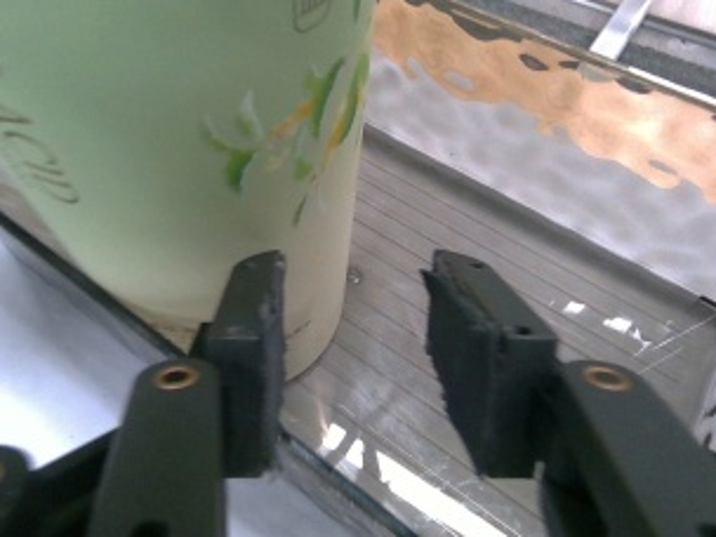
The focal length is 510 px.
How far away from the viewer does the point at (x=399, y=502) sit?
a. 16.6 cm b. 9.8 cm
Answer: a. 16.6 cm
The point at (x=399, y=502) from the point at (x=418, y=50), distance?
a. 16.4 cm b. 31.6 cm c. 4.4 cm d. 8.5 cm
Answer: a. 16.4 cm
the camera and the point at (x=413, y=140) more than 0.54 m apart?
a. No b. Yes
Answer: a. No
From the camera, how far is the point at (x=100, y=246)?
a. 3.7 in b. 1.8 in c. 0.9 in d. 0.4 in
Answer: a. 3.7 in
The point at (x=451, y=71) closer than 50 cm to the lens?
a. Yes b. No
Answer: a. Yes
